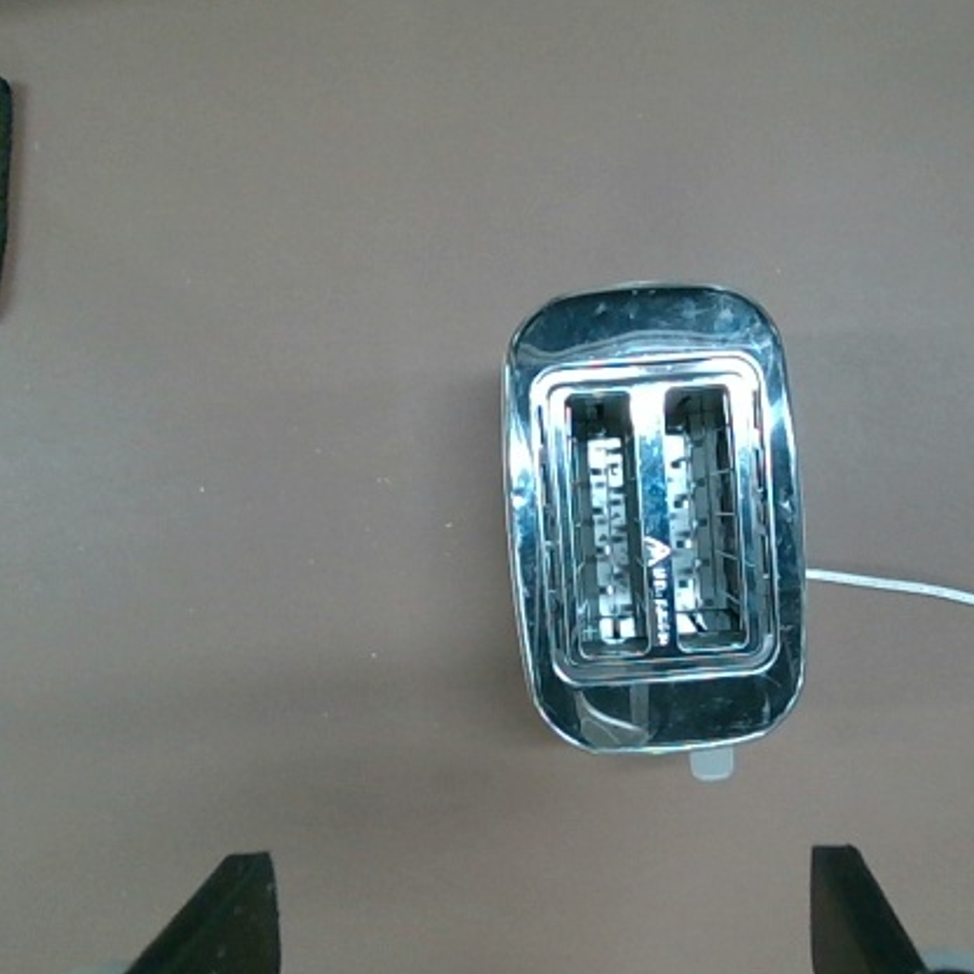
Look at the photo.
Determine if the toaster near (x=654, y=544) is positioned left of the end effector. no
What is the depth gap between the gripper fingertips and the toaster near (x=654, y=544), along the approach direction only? 0.322 m
